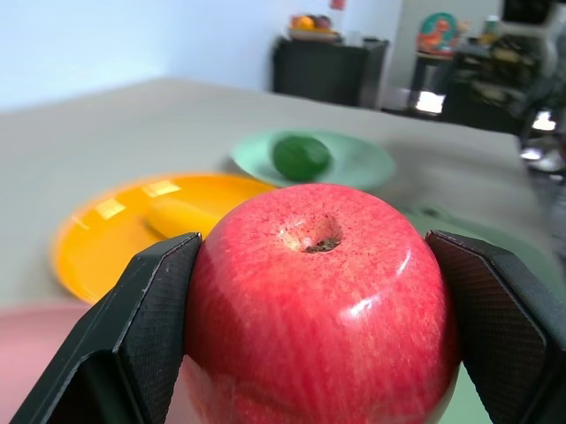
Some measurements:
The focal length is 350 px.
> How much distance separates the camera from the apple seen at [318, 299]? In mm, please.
Looks like 68 mm.
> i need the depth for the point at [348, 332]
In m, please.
Estimated at 0.06 m.
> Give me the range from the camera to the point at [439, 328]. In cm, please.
That's 7 cm.
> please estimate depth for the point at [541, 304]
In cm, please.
It's roughly 6 cm from the lens.
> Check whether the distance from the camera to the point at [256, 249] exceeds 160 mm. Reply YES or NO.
NO
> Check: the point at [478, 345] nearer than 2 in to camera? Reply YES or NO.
NO
